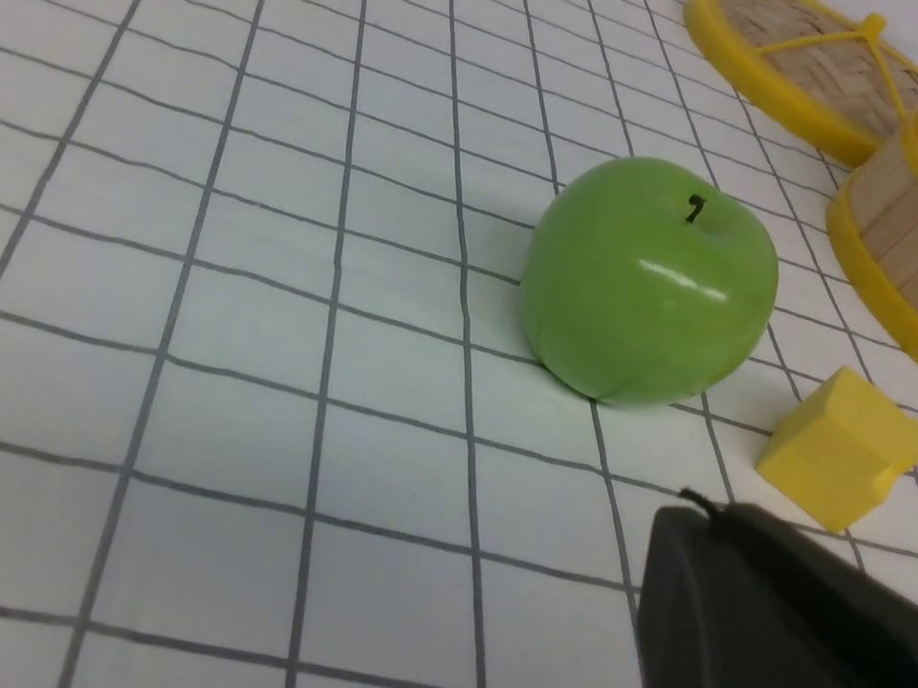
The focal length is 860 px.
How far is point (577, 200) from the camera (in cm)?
26.7
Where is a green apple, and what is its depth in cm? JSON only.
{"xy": [650, 283], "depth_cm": 25.2}
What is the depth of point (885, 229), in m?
0.406
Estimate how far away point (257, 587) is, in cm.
20.6
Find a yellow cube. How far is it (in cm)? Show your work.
Location: (841, 459)
Edge pixels: (797, 505), (886, 397)
Size in the image = √((886 − 797)² + (505 − 397)²) = 140 px
Real size ≈ 4.8 cm
Depth = focal length × real size / size in the image = 860 × 4.8 / 140 = 29.5 cm
